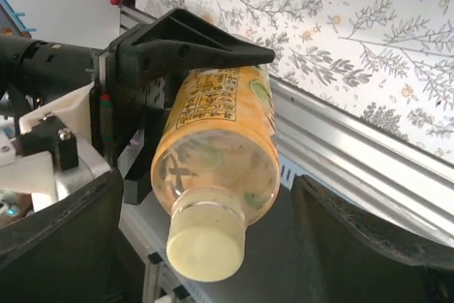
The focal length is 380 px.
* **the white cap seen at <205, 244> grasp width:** 0.028 m
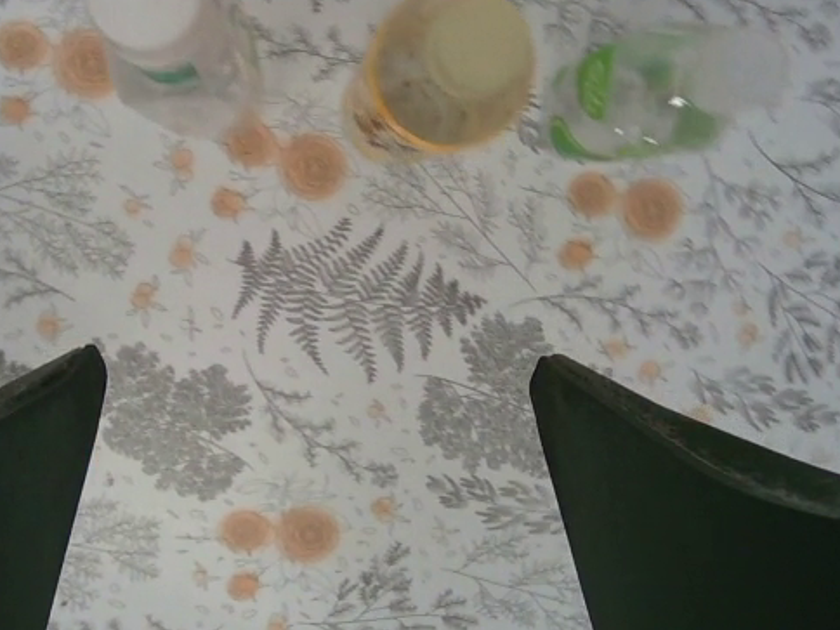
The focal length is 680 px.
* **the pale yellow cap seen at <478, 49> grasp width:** 0.033 m
